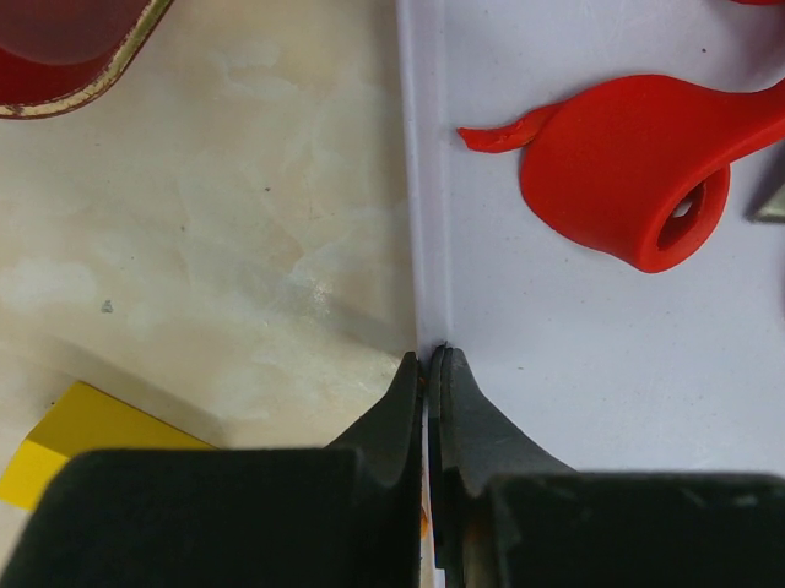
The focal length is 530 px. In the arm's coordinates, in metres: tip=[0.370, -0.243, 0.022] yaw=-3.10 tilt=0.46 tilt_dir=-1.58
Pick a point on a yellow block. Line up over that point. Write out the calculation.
Yellow block: pixel (90, 422)
Where the gripper would land: (436, 354)
Offset right in the image ≈ -0.096 m
Offset up in the image ≈ -0.013 m
Image right, in the arm's axes = (cos(yaw), sin(yaw)) = (cos(-3.10), sin(-3.10)) = (-0.999, -0.042)
Image up, in the arm's axes = (-sin(yaw), cos(yaw)) = (0.042, -0.999)
Move = offset right * image right + offset up * image up = -0.096 * (-0.999, -0.042) + (-0.013) * (0.042, -0.999) = (0.095, 0.017) m
New position = tip + move = (0.370, -0.243) + (0.095, 0.017) = (0.465, -0.226) m
Length of the move = sqrt(0.095^2 + 0.017^2) = 0.097 m
Lined up before moving (within 0.02 m)? 0.097 >= 0.02, so no
